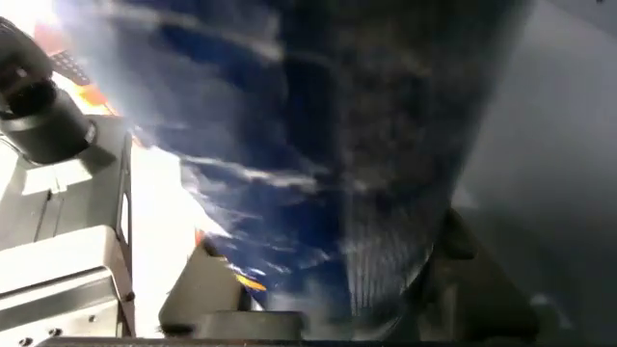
[request] How far does the camera sit from the point at (68,258)?
1. 30 cm
2. 46 cm
[reply] 1
[request] Give me the range from the camera to the point at (28,273).
1. 17 cm
2. 29 cm
[reply] 2
[request] I'd like the distance from the camera to the point at (79,158).
1. 62 cm
2. 25 cm
3. 16 cm
4. 39 cm
[reply] 4
